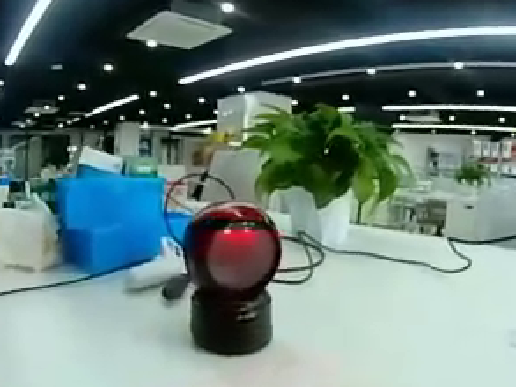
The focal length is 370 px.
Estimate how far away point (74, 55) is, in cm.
452.2
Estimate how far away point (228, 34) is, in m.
3.995
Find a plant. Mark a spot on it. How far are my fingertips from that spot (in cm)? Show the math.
Where the fingertips would meet: pixel (305, 374), depth ≈ 12.8 cm
Plant: pixel (323, 152), depth ≈ 73.1 cm
Ahead = object depth - fingertip depth = 73.1 - 12.8 = 60.3 cm
Right of the fingertips ≈ 8.5 cm
Down from the fingertips ≈ -19.7 cm
Straight-line distance = sqrt(ahead^2 + right^2 + down^2) = sqrt(60.3^2 + 8.5^2 + (-19.7)^2) = 64.0 cm
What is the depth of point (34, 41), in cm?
388.9
